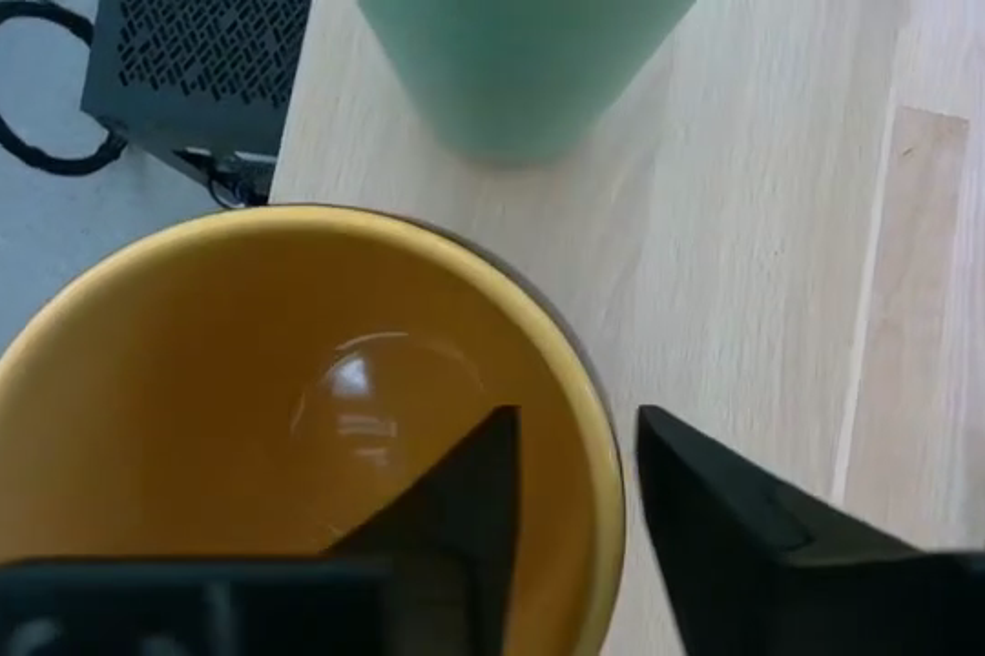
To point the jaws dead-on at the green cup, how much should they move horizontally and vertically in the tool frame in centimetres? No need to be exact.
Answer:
left: 1, up: 7
